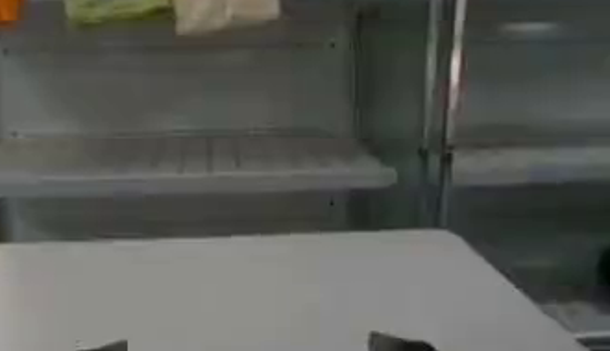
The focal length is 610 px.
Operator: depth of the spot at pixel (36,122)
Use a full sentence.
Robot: The camera sees the spot at pixel (36,122) at a depth of 1.47 meters.
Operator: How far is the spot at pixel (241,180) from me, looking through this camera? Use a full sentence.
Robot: The picture puts the spot at pixel (241,180) at a depth of 1.18 meters.
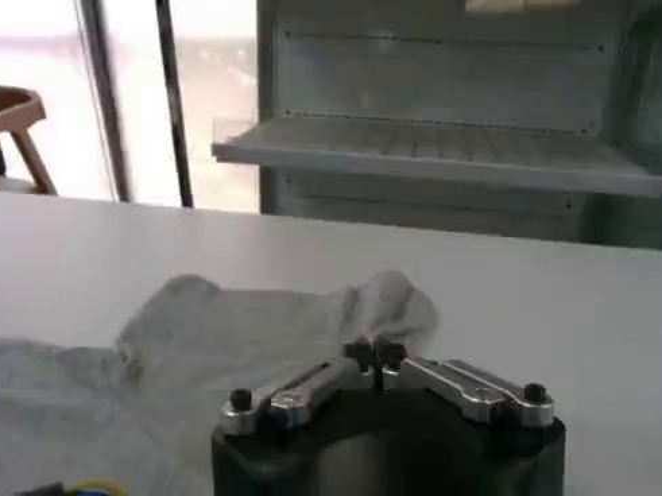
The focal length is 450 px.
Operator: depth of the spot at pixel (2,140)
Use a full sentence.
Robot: The camera sees the spot at pixel (2,140) at a depth of 1.80 meters.
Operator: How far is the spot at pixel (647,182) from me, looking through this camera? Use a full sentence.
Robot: The picture puts the spot at pixel (647,182) at a depth of 0.81 meters.
